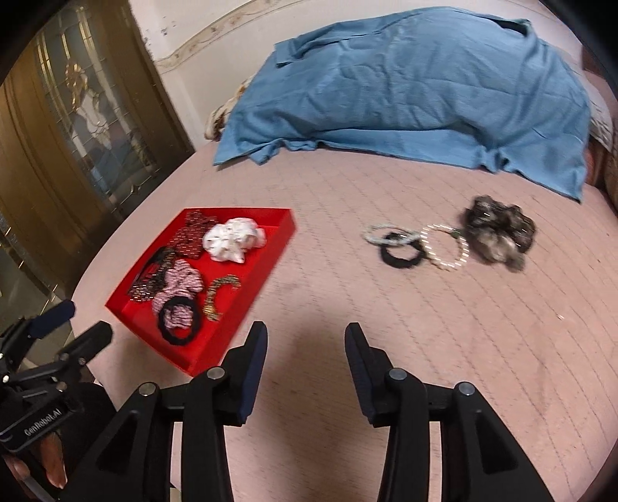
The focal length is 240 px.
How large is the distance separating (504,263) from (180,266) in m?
0.408

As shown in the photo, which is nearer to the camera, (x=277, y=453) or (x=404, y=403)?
(x=404, y=403)

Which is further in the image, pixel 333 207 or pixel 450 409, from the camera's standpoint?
pixel 333 207

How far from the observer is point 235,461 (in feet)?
0.481

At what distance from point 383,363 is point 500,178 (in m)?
0.436

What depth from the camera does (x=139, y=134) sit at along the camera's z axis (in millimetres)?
805

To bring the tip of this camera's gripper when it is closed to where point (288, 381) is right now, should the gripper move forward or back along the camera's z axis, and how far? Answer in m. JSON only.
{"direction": "forward", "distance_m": 0.063}

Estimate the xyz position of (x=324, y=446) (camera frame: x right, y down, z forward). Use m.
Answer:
(0.015, 0.140, 0.146)

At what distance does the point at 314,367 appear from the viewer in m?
0.198

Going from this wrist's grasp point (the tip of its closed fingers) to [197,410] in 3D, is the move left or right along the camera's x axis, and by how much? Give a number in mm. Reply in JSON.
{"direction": "left", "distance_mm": 34}

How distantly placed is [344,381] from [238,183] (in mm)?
451

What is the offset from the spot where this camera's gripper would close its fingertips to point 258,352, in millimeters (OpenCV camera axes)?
(-21, 1, -31)

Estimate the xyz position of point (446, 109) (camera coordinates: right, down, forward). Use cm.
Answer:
(27.7, -30.7, 32.6)

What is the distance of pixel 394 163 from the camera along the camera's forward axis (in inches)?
15.43

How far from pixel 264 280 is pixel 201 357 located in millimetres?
118

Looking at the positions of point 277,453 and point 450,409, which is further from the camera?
point 277,453

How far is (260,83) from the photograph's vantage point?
0.583 metres

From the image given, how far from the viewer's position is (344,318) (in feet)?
0.738

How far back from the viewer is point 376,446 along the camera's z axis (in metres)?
0.136

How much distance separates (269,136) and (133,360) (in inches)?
22.70

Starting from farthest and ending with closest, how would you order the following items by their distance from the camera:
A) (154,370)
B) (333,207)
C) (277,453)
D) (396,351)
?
(333,207) > (154,370) > (396,351) > (277,453)

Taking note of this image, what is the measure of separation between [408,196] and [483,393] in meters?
0.279

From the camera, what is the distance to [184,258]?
0.340m

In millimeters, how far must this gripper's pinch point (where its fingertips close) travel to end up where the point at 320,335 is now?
95

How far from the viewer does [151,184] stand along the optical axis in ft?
3.131

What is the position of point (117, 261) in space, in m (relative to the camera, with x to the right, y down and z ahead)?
(-0.437, -0.012, 0.428)

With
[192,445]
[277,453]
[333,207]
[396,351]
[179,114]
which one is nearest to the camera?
[192,445]
